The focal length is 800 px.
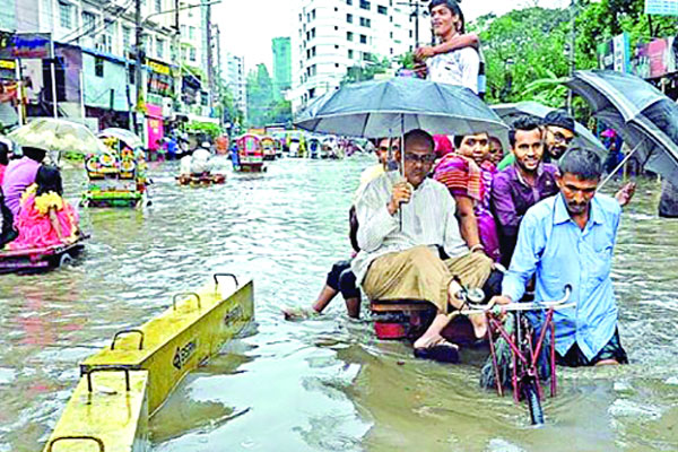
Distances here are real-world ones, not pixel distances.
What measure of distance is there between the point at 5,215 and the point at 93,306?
2809 millimetres

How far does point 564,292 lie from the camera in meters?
4.95

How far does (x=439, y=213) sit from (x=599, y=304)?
1.43m

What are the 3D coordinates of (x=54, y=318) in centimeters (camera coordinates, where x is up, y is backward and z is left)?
(-85, -739, 262)

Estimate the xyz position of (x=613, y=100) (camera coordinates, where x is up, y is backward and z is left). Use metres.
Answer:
(0.83, -5.25, -1.80)

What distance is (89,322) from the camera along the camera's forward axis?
23.5 ft

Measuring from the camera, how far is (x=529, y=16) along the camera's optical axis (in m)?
50.7

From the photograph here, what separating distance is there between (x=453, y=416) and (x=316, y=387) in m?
1.00

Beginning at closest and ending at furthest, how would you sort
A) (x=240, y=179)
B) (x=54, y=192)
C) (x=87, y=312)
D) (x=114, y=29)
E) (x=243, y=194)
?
(x=87, y=312) < (x=54, y=192) < (x=243, y=194) < (x=240, y=179) < (x=114, y=29)

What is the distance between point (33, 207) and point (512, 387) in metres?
6.72

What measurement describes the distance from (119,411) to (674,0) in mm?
16518

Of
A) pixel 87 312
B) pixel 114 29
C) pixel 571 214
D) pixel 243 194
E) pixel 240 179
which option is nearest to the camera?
pixel 571 214

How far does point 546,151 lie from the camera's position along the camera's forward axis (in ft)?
19.7

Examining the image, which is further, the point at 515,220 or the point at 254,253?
the point at 254,253

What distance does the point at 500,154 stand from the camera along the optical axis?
300 inches

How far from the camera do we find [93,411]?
3.60 metres

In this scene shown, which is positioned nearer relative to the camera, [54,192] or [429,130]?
[429,130]

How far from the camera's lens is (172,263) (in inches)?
404

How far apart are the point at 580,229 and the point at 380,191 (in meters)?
1.64

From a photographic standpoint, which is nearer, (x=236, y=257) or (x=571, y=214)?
(x=571, y=214)

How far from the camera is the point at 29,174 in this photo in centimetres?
966

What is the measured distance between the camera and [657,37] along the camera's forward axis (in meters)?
24.6

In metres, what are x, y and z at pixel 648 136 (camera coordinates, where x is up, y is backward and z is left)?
(0.56, -5.02, -1.94)
